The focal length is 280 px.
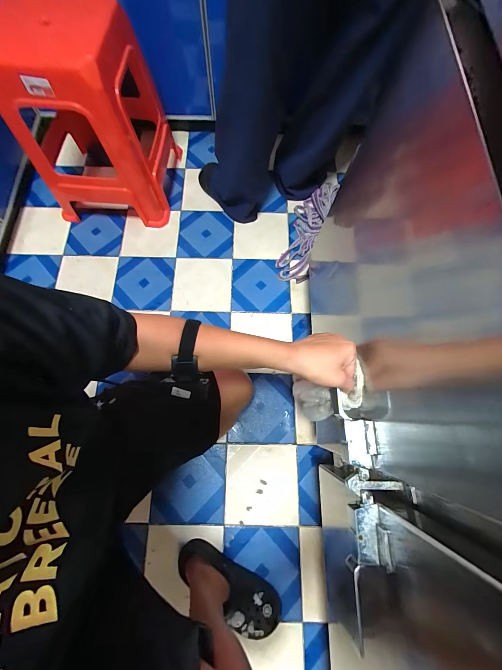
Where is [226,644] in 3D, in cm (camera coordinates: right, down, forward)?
(-4.0, 49.1, 47.9)

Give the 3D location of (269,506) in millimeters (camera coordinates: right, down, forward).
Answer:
(50, 469, 810)

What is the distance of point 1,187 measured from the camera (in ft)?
3.301

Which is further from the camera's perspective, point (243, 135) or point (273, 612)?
point (243, 135)

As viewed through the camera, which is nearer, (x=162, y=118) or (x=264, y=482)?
(x=264, y=482)

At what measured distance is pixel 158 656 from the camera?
0.403m

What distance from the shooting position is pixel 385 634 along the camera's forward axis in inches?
29.20

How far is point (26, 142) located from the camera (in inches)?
29.45

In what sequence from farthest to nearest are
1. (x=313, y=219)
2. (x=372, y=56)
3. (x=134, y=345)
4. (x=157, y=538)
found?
(x=313, y=219), (x=157, y=538), (x=372, y=56), (x=134, y=345)

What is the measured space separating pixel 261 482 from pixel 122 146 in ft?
3.455

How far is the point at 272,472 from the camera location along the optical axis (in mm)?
831

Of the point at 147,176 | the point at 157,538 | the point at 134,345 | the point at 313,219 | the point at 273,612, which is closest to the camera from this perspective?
the point at 134,345

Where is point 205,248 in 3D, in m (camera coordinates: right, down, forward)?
(-0.168, -0.317, 1.011)

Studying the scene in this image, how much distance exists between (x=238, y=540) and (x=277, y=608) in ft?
0.523

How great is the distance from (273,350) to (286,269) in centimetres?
64.3

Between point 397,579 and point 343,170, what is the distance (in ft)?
3.763

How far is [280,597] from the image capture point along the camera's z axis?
0.772 metres

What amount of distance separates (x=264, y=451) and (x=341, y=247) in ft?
2.392

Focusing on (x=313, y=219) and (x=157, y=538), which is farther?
(x=313, y=219)

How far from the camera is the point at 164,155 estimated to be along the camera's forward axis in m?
1.056

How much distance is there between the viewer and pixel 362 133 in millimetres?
798

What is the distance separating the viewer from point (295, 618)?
764 millimetres

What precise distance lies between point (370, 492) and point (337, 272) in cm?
74.9
